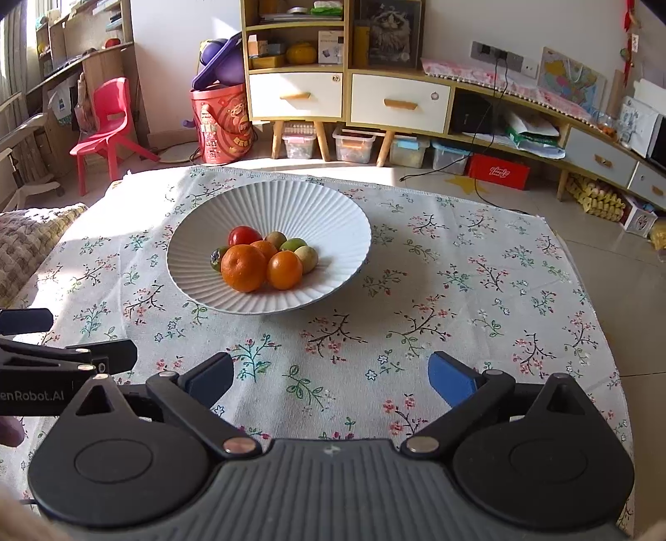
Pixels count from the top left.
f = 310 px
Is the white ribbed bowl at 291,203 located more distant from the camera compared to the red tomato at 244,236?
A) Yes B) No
A

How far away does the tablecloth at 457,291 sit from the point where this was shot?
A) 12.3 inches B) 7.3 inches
A

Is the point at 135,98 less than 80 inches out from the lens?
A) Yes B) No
A

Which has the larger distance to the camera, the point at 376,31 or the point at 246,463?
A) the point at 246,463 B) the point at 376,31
B

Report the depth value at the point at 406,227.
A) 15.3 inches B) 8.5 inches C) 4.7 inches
A

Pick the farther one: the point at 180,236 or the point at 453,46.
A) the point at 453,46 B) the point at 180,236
A

